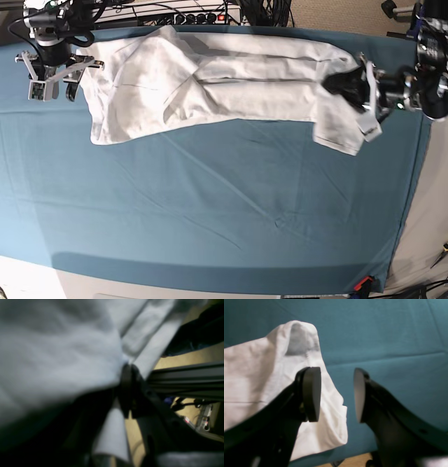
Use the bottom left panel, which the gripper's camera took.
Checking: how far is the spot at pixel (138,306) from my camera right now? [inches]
7.2 inches

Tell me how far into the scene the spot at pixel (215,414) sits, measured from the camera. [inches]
71.1 inches

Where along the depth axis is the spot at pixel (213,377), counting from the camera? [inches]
8.9 inches

